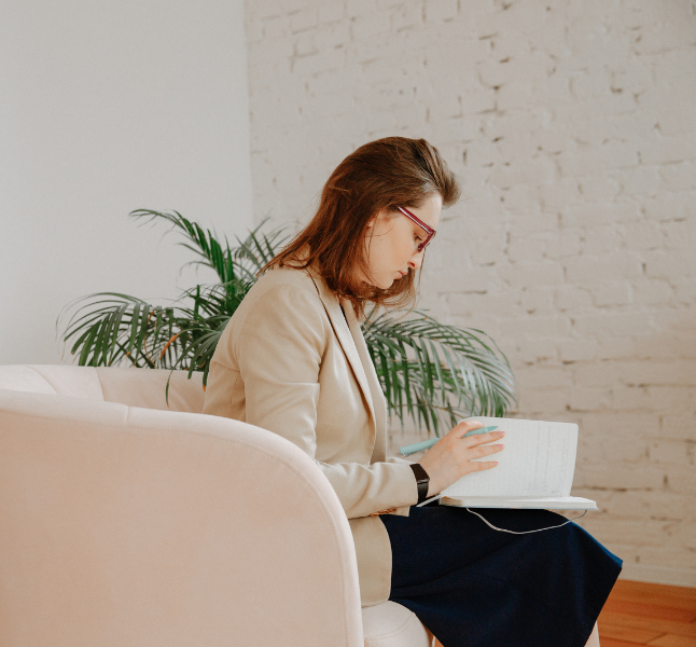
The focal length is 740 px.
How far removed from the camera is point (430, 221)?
1.23 metres

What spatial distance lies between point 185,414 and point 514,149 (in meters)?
2.06

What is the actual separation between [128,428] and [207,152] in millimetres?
2243

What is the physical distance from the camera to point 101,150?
7.53 feet

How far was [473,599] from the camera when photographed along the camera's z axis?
3.51 ft

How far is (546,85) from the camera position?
98.5 inches

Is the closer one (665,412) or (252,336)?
(252,336)

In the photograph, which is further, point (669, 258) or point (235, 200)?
point (235, 200)

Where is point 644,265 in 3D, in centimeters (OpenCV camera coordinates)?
(95, -18, 236)

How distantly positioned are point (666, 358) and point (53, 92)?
6.64 feet

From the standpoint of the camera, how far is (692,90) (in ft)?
7.54

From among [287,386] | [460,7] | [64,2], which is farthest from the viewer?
[460,7]

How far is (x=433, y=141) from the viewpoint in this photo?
106 inches

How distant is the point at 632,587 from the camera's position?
2311mm

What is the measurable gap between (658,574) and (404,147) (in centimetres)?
180

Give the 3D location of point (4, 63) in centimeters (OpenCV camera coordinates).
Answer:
(-92, -69, 197)

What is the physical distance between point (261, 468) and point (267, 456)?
0.01 m

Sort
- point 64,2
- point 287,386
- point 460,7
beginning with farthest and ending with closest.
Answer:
point 460,7 > point 64,2 > point 287,386

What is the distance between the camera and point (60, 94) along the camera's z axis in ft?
7.06

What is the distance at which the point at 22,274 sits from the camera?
6.55ft

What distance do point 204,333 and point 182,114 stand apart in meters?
1.18

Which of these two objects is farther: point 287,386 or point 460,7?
point 460,7

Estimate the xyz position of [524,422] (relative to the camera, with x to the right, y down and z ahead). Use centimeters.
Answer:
(26, 14, 107)
